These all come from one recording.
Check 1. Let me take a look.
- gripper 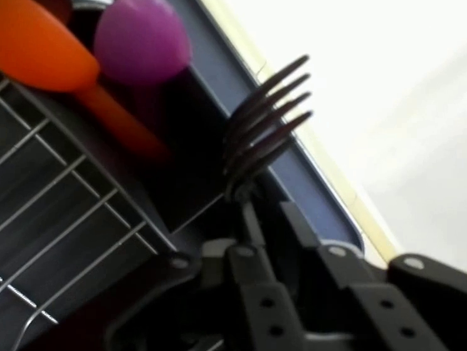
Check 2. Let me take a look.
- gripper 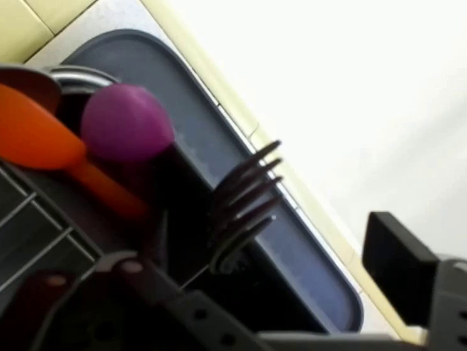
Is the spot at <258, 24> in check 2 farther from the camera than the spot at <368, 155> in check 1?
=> no
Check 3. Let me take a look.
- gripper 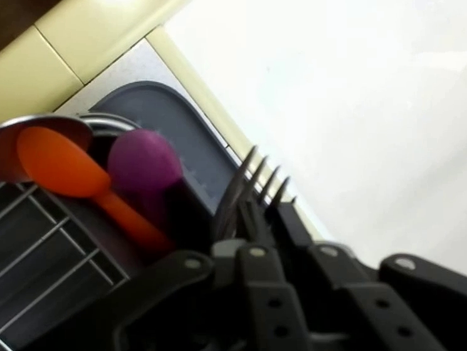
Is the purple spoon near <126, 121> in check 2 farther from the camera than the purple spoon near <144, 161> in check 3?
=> no
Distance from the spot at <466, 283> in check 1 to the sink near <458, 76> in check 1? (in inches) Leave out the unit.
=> 22.3
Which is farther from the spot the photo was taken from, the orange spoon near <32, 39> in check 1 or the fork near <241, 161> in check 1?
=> fork
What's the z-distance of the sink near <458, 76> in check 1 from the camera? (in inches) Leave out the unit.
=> 24.3
